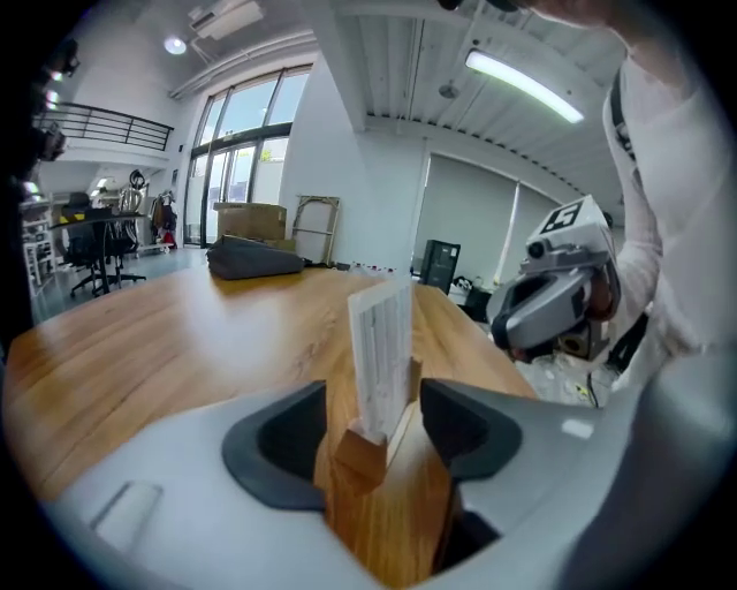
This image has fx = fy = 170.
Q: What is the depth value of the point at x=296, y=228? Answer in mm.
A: Depth: 2606mm.
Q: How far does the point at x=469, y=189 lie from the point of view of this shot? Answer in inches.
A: It's 95.4in away.
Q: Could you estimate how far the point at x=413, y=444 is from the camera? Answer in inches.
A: It's roughly 5.3in from the lens.
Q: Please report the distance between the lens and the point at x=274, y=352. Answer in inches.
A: Approximately 8.7in.
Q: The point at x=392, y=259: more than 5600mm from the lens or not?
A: no
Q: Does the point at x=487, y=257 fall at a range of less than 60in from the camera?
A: no
